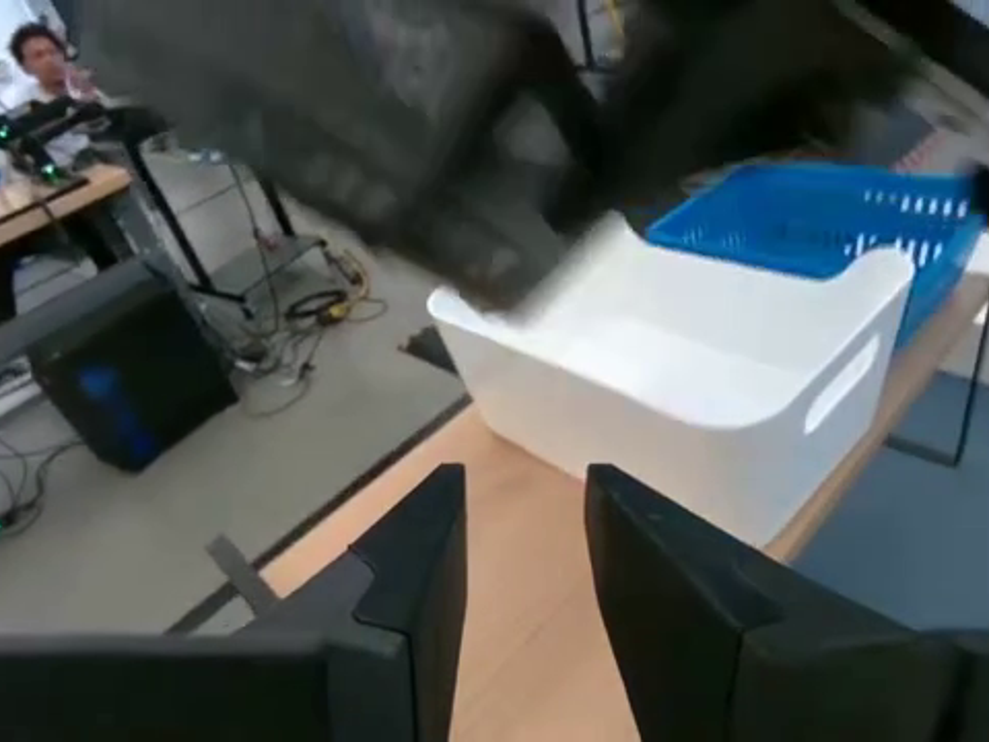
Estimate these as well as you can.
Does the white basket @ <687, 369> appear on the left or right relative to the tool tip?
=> right
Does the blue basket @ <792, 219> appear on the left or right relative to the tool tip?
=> right
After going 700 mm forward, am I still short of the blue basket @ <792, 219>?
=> no
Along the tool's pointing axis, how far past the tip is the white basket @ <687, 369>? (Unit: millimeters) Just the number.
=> 261
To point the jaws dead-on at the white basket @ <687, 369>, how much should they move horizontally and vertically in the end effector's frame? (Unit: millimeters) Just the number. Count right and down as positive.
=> 115, 70
